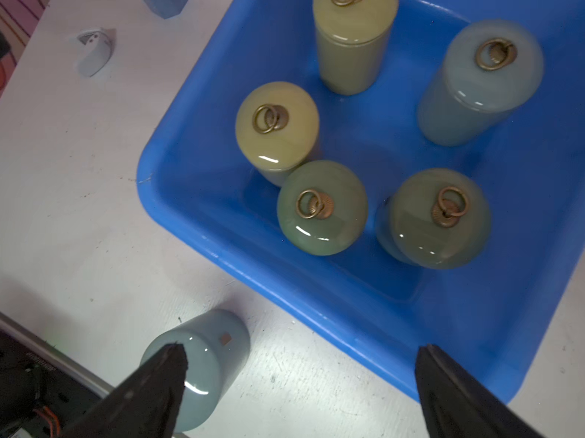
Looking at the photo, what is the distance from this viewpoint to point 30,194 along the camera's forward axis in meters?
0.373

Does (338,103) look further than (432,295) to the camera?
Yes

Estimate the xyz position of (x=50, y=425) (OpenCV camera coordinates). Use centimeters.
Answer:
(-28.8, 23.1, 31.5)

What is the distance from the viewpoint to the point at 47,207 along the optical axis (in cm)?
36.6

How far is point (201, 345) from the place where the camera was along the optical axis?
0.224 metres

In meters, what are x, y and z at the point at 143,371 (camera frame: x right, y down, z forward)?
(-0.045, 0.044, 0.079)

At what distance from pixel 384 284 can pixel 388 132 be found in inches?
6.87

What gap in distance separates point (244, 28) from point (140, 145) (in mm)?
221

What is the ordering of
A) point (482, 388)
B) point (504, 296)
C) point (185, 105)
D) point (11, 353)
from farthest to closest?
point (11, 353), point (185, 105), point (504, 296), point (482, 388)

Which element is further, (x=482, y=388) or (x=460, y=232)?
(x=460, y=232)

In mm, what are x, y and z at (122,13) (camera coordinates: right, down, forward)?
(-252, -287, 386)

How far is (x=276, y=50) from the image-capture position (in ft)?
0.872

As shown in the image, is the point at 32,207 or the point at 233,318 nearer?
the point at 233,318

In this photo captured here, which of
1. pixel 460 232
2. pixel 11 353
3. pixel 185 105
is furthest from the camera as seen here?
pixel 11 353

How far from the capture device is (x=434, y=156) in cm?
29.4

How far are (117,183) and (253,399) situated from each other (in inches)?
12.42

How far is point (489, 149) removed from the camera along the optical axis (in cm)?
27.8

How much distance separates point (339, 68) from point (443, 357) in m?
0.278

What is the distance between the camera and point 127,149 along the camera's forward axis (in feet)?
1.173

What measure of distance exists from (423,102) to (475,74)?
71mm

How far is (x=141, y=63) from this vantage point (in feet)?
1.216

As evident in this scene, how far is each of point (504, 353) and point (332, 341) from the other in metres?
0.110

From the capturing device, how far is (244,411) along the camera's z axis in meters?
0.293
